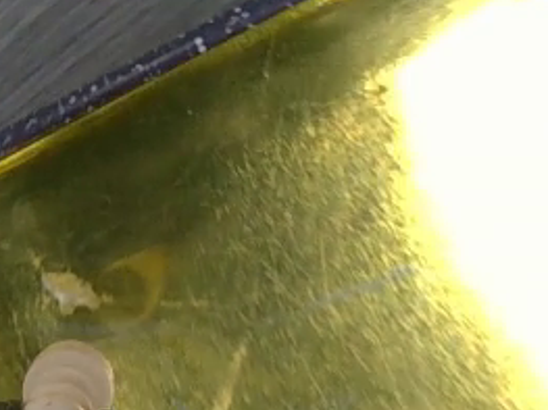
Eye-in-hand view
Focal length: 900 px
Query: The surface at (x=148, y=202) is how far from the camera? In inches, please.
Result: It's roughly 7.3 in from the lens.
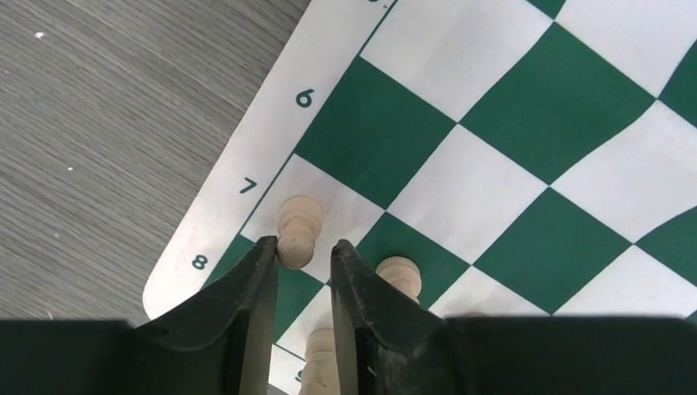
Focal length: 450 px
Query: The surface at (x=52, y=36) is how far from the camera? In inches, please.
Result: It's roughly 5.2 in from the lens.
